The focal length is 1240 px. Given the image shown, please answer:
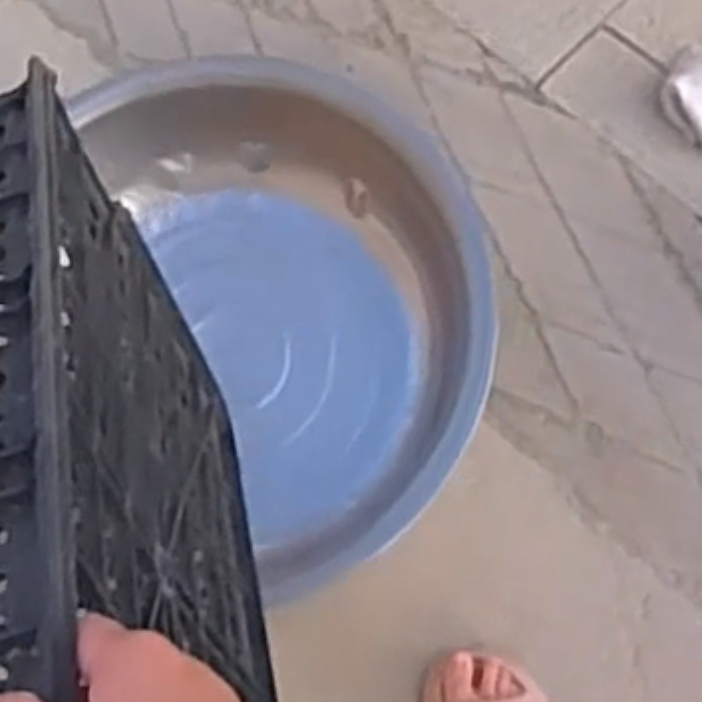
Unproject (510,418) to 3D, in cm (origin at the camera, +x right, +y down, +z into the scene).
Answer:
(16.9, 7.2, 135.5)

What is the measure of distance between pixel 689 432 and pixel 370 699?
423 millimetres

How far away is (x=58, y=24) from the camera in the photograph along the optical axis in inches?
60.48

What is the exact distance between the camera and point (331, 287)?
1.412m

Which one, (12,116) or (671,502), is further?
(671,502)

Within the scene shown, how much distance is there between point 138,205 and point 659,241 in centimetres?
58.3

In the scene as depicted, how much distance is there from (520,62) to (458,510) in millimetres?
511

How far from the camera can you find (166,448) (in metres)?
0.708

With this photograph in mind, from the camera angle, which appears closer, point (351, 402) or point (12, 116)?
point (12, 116)

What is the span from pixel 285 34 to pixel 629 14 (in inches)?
15.63

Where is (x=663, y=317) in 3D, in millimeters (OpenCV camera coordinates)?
(326, -36, 1335)

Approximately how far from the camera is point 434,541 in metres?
1.316

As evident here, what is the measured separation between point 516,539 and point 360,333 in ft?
0.921

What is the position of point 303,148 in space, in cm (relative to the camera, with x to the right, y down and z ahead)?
(-5.5, -23.3, 142.4)

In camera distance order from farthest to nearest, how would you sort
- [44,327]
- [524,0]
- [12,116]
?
1. [524,0]
2. [12,116]
3. [44,327]

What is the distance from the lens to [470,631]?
51.01 inches

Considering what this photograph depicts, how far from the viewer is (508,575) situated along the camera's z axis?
1309mm

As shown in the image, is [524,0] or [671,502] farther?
[524,0]

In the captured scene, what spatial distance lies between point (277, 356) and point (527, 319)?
28.2 centimetres

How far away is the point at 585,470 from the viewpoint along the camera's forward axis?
1326 millimetres

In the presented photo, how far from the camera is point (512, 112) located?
1.402m

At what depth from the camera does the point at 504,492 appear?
1329mm

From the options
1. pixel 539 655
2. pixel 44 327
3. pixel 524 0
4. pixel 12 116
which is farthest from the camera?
pixel 524 0
